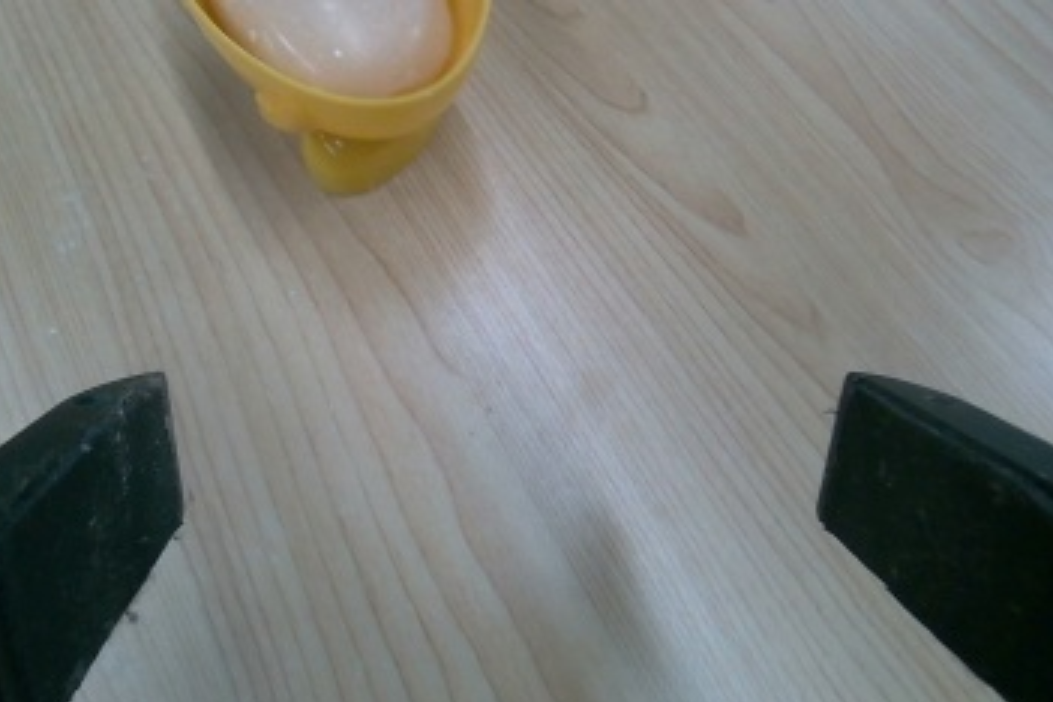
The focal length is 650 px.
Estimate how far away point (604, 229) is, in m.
0.19
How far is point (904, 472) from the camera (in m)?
0.08
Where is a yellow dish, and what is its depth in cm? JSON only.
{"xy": [364, 133], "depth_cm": 15.5}
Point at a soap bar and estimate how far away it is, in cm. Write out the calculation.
Position in the image: (364, 49)
Opposite edges: (247, 49), (448, 49)
Size in pixels = 448 - 247 = 201 px
Physical size ~ 4.9 cm
Distance from the camera = focal length * physical size / size in pixels = 650 * 4.9 / 201 = 15.8 cm
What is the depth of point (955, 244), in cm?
18.5
